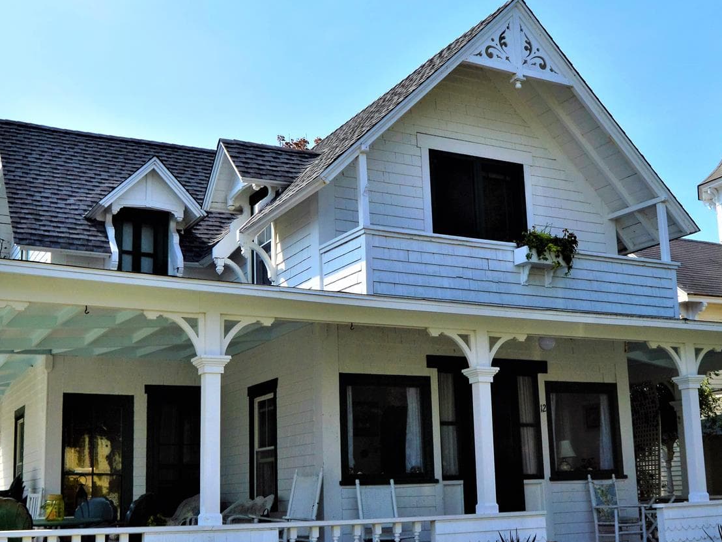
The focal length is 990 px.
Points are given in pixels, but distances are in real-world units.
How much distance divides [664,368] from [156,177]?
891cm

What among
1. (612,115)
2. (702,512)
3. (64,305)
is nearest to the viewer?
(64,305)

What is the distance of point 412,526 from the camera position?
12.2m

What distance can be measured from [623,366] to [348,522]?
6211 millimetres

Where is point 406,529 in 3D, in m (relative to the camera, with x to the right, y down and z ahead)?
(0.58, 3.25, 12.39)

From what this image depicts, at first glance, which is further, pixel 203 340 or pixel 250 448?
pixel 250 448

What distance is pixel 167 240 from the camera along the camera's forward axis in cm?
1542

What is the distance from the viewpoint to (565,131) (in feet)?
48.3

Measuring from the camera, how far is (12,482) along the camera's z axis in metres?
16.7

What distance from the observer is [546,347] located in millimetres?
13183

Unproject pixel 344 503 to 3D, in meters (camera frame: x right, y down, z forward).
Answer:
(-0.19, 2.78, 11.79)

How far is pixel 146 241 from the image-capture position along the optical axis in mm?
15313

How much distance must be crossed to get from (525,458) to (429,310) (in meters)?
3.76

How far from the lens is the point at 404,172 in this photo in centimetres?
1361

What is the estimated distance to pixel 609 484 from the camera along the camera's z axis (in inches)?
541

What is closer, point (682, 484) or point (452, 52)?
point (452, 52)

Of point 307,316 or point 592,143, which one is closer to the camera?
point 307,316

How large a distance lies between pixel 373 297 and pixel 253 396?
4.28 metres

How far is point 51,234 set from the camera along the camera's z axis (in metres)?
14.3

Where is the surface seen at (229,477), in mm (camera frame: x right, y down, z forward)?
(-1942, 3048, 14621)

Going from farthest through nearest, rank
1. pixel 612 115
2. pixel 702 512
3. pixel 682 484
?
1. pixel 682 484
2. pixel 612 115
3. pixel 702 512

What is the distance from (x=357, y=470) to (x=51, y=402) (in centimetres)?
481

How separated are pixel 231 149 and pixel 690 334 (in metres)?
6.91
